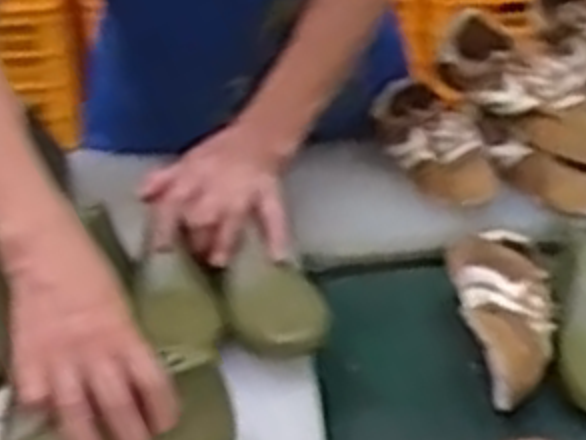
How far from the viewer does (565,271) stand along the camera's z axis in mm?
1165

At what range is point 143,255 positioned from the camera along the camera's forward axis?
113.1 cm

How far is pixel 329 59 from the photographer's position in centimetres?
123.9

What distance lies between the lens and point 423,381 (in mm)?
1102

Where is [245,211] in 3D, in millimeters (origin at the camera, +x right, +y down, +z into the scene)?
(-39, -7, 1124)

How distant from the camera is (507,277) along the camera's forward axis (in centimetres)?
113.0

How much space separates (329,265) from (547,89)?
11.53 inches

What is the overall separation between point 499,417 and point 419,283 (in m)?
0.222

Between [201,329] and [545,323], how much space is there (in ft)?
0.952

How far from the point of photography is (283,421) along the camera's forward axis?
100.5cm

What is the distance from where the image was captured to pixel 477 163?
4.389 feet

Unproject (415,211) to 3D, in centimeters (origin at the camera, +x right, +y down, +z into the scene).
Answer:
(12.5, -0.9, 134.6)

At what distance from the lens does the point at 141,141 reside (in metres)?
1.423

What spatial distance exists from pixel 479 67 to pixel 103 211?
17.51 inches

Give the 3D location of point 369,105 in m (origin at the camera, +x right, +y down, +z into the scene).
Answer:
(0.084, -0.124, 1.445)

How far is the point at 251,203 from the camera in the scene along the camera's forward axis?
1.126m

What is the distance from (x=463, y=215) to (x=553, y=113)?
13.6 centimetres
